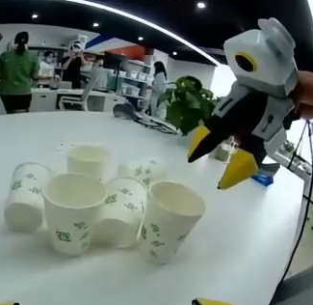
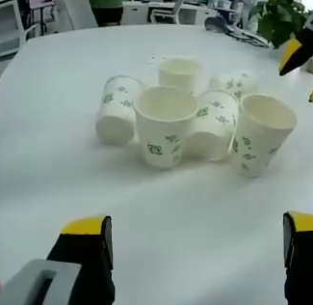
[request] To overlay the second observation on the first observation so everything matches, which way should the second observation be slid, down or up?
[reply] down
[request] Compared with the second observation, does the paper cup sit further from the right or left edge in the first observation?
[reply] right
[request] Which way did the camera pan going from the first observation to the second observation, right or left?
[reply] left
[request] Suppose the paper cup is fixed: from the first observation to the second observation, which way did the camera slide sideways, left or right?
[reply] left
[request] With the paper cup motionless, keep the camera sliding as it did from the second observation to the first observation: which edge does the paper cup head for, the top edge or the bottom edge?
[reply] the bottom edge
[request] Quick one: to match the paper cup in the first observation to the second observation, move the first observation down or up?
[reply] up
